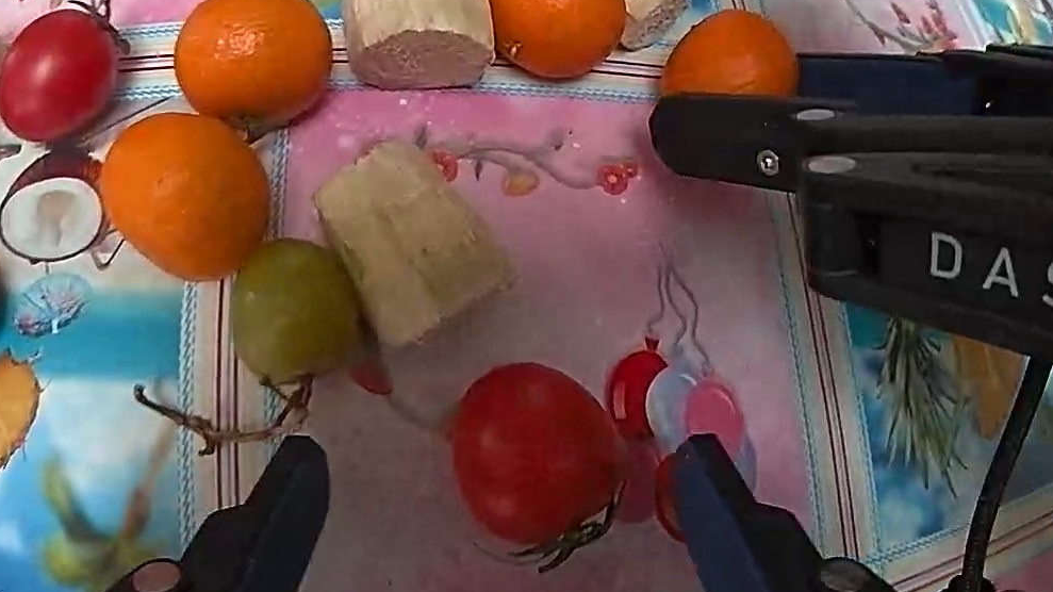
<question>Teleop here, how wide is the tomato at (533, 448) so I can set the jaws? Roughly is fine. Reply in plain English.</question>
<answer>To fit around the tomato at (533, 448), the fingers should spread 3 cm.</answer>
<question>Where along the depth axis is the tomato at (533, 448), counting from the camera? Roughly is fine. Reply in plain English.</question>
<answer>The estimated depth of the tomato at (533, 448) from the camera is 11 cm.</answer>
